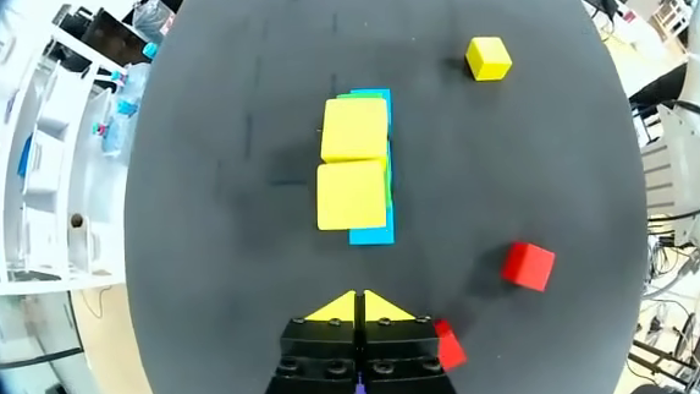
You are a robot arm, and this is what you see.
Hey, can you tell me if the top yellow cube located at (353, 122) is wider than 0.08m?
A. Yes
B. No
B
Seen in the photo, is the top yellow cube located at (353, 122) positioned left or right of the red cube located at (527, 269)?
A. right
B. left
B
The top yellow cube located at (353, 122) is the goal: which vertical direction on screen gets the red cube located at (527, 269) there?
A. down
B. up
B
